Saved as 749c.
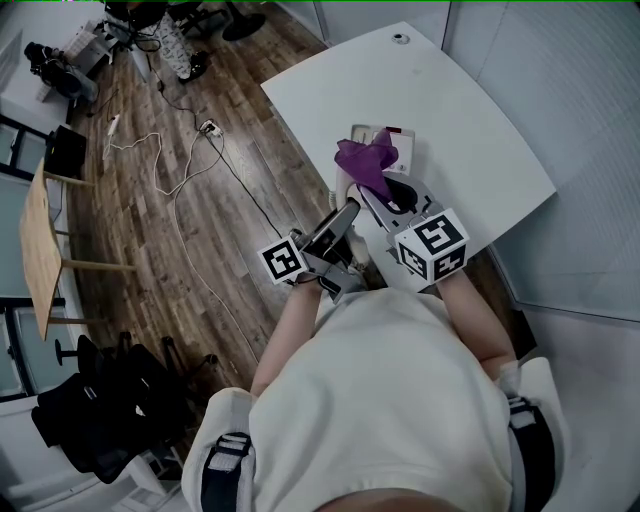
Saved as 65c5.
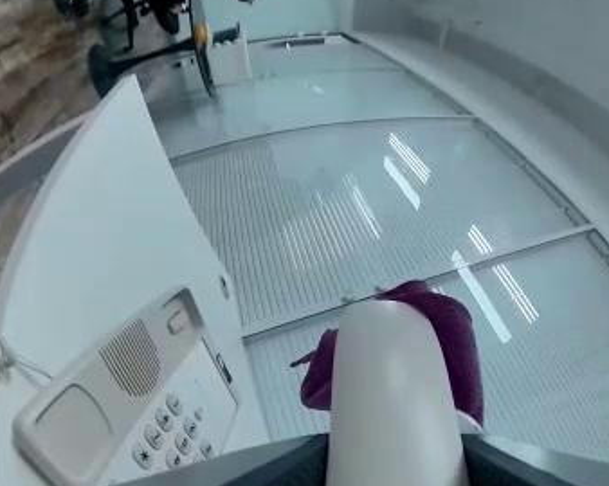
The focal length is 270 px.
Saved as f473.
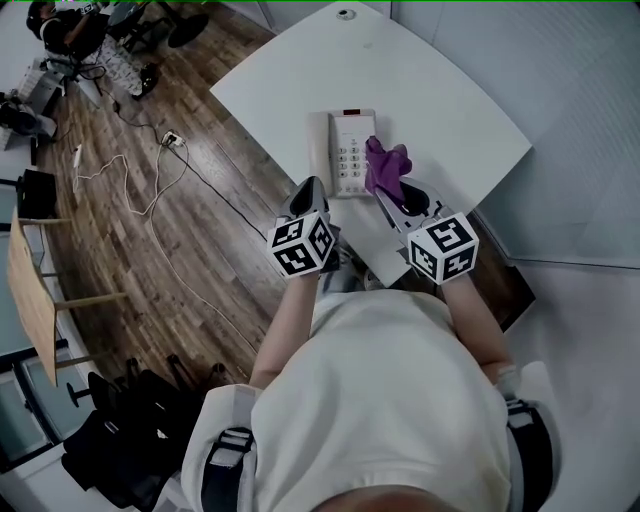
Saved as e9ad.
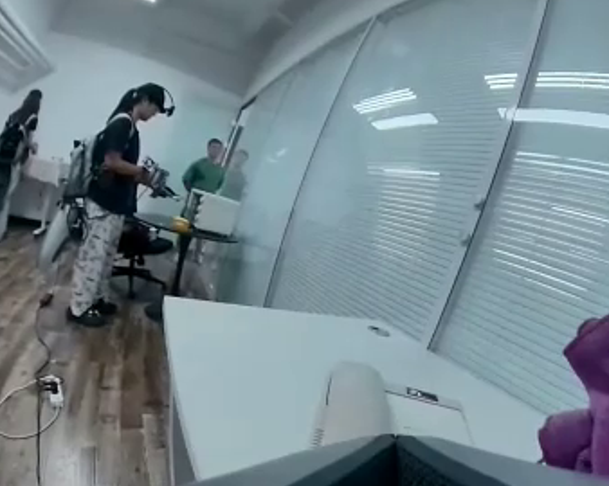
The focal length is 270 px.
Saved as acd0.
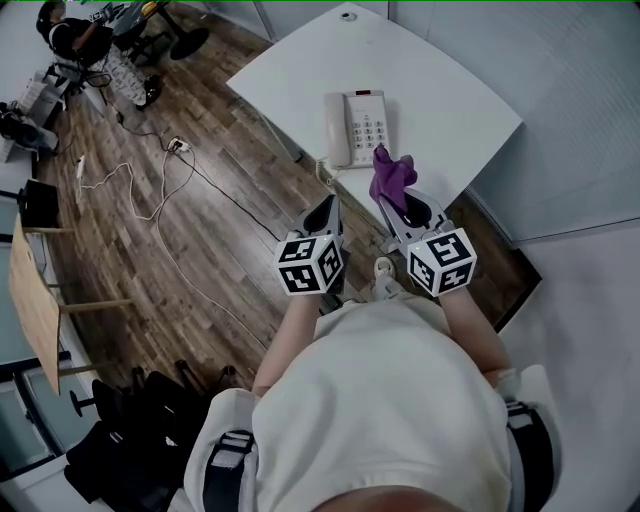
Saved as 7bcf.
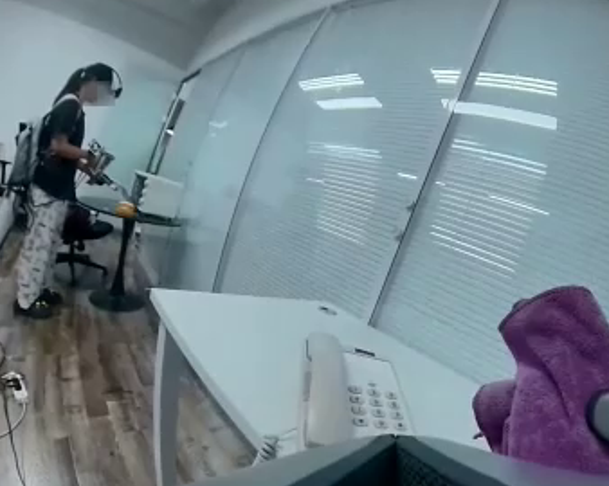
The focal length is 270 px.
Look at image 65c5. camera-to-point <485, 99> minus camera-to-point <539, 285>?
1.103 m.

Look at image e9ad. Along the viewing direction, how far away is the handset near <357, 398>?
0.205 m.

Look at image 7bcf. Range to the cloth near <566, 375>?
0.085 m.

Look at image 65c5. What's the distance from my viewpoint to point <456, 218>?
0.995 m.

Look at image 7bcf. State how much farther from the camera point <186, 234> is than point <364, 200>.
1.184 m.

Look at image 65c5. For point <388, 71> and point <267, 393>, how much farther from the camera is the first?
1.670 m.

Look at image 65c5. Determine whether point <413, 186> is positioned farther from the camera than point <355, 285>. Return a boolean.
True

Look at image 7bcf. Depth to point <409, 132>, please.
0.954 m.

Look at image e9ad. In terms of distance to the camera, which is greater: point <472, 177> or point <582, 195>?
Point <472, 177>.

